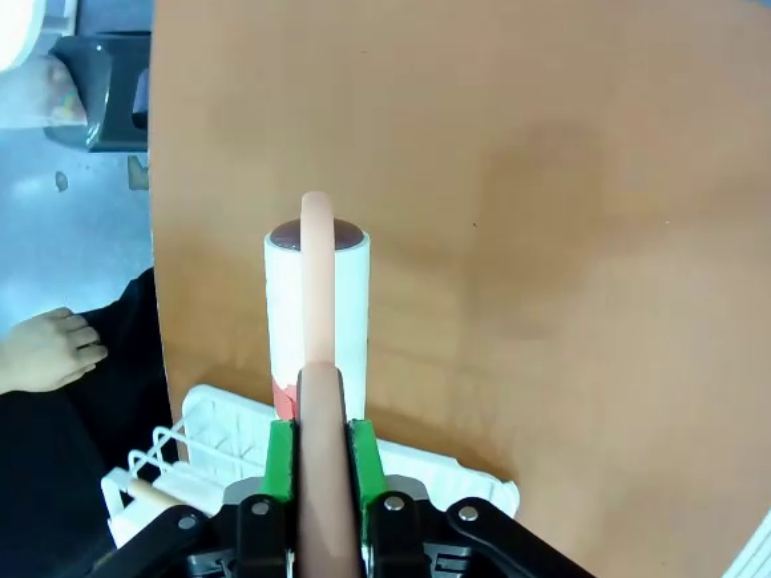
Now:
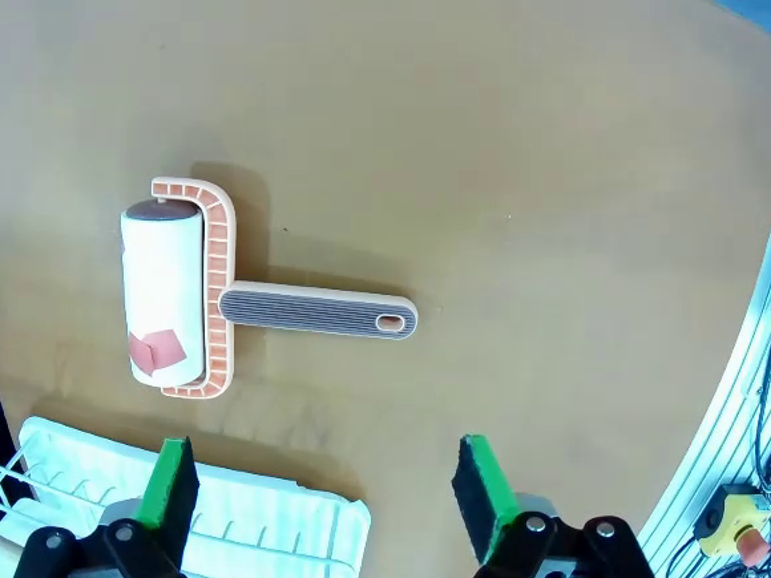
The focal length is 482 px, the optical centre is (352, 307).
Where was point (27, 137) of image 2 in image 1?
[218, 126]
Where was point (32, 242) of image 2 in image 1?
[220, 223]
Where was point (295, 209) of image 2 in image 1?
[485, 205]
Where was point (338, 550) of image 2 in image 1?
hidden
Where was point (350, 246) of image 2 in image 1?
[532, 242]
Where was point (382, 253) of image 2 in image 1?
[560, 249]
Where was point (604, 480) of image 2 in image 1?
[732, 480]
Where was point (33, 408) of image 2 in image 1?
[203, 377]
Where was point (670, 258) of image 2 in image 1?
out of view
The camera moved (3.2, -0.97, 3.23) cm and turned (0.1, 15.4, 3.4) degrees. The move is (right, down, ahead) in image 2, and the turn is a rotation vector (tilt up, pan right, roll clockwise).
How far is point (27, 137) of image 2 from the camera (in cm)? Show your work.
Match in image 1: (218, 126)
Lens distortion: too large to triangulate
Depth by eye: about 27.5 cm
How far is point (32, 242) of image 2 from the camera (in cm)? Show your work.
Match in image 1: (220, 223)
Lens distortion: too large to triangulate
Depth by eye: about 30.6 cm
